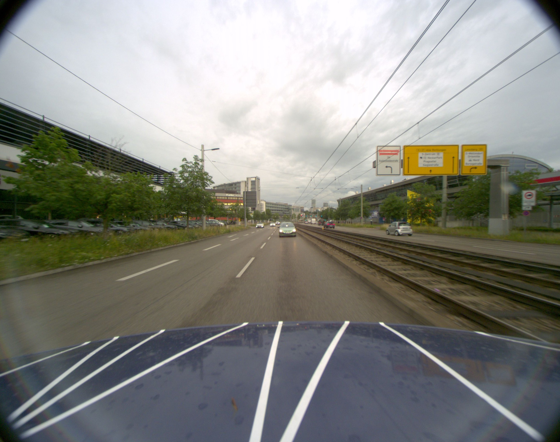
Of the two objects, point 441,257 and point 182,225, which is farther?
point 182,225

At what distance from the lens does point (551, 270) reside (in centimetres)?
600

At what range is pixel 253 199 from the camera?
46284 millimetres

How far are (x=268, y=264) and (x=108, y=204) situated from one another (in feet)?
29.5

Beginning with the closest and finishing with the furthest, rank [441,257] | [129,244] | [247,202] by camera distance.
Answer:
[441,257], [129,244], [247,202]

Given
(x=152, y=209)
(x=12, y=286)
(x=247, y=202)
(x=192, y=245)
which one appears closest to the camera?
(x=12, y=286)

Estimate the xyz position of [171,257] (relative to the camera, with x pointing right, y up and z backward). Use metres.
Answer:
(-5.69, -1.78, -10.22)

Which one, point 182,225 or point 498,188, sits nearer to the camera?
point 498,188

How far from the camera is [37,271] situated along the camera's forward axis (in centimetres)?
669

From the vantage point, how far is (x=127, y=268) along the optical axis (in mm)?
7981

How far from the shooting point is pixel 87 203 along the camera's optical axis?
937 centimetres

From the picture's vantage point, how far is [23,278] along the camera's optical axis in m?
6.15

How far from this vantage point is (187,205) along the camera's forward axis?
61.0 ft

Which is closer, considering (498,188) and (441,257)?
(441,257)

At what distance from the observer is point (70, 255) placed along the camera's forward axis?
8.45 metres

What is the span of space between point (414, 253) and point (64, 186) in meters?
17.1

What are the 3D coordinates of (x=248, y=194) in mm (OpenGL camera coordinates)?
(-7788, 6617, -46334)

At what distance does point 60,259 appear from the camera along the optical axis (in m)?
7.53

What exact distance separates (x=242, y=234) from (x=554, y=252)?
25945 millimetres

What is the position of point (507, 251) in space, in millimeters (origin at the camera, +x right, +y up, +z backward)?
(12513, -1561, -10857)

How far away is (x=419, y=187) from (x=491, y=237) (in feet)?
55.2

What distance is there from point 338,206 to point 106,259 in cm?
7720

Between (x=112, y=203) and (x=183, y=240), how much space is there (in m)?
7.02
